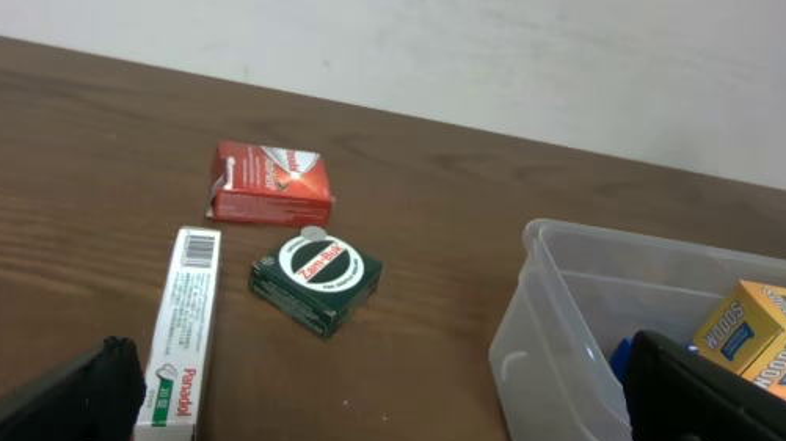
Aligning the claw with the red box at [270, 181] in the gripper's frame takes 7.6 cm left and 9.8 cm down.
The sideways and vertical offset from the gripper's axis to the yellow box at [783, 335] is 23.5 cm right and 13.3 cm down.
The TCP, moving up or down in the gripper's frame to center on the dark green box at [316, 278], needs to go 12.3 cm down.
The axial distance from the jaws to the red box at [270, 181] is 27.5 cm.
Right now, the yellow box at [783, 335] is 30.8 cm from the gripper tips.
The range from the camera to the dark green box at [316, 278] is 32.0 cm.
